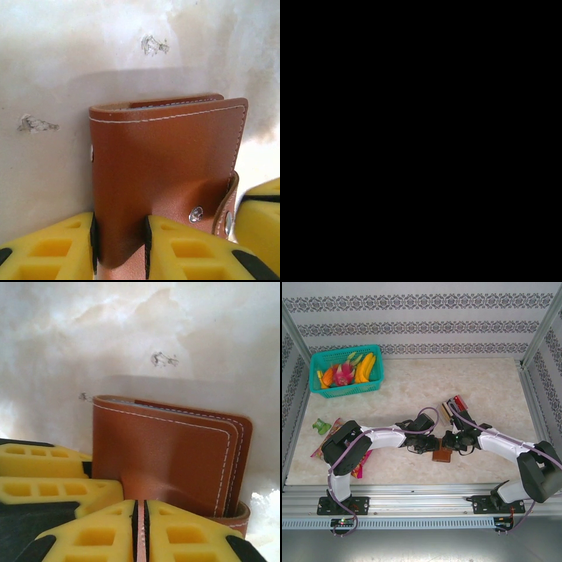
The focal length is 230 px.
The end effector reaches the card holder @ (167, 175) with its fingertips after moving 0.7 inches to the right, 0.9 inches up and 0.1 inches forward.
